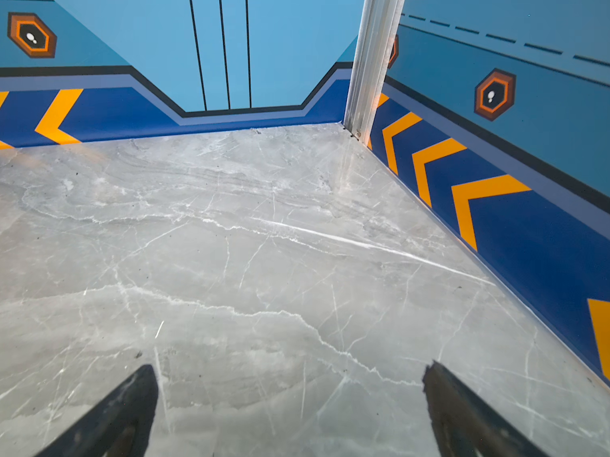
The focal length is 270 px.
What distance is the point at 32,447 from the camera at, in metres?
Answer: 0.136
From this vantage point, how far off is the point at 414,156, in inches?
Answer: 16.4
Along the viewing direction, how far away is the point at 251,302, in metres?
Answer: 0.211
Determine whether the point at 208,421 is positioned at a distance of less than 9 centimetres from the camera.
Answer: No
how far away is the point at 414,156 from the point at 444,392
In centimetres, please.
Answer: 38.2
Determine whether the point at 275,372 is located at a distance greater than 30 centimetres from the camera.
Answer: No
